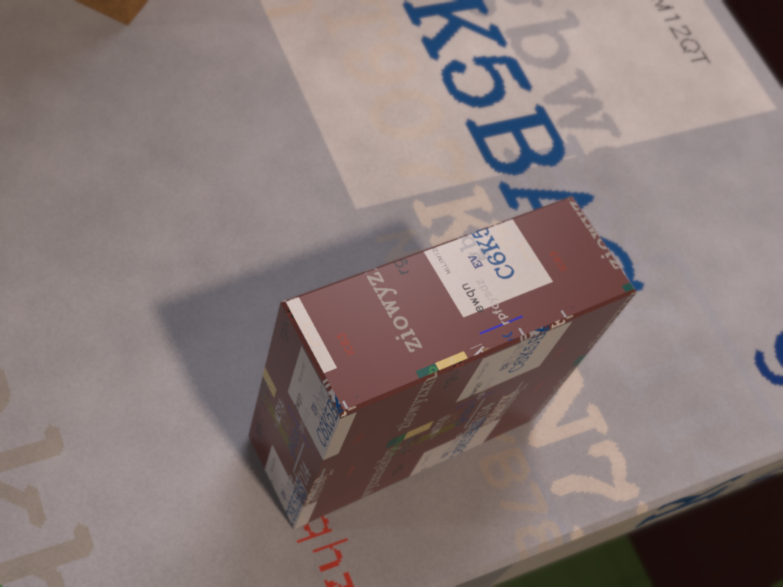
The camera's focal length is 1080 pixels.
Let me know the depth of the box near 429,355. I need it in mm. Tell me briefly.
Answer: About 227 millimeters from the camera.
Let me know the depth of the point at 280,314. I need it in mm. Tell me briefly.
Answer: About 230 millimeters from the camera.
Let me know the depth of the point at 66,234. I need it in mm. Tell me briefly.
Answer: About 310 millimeters from the camera.
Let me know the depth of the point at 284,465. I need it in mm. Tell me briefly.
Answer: About 267 millimeters from the camera.
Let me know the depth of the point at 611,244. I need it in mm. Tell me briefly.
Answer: About 348 millimeters from the camera.
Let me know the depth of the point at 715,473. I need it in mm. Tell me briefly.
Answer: About 314 millimeters from the camera.
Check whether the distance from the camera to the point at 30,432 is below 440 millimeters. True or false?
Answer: true
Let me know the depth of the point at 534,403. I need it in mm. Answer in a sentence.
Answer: It's about 293 millimeters away.
